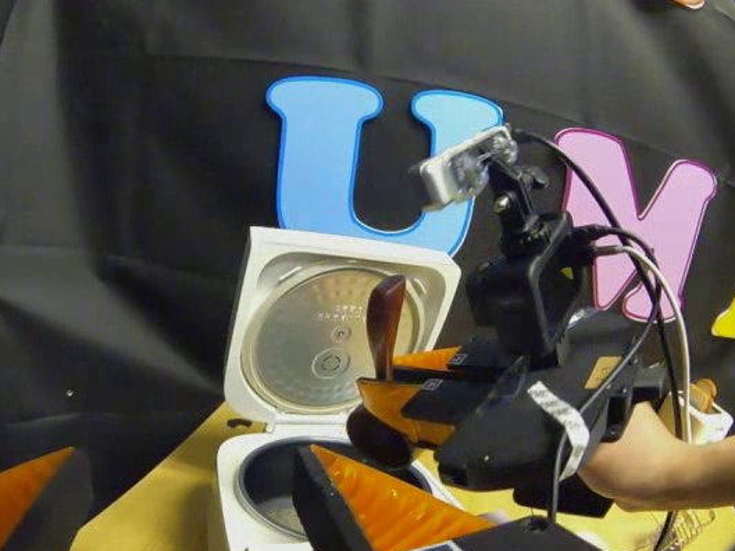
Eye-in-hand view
sensor-to-point (x=9, y=375) distance:
57.4 centimeters
point (x=146, y=535) z-depth:
39.8 centimeters
shallower of point (x=118, y=368) and point (x=368, y=29):
Point (x=368, y=29)
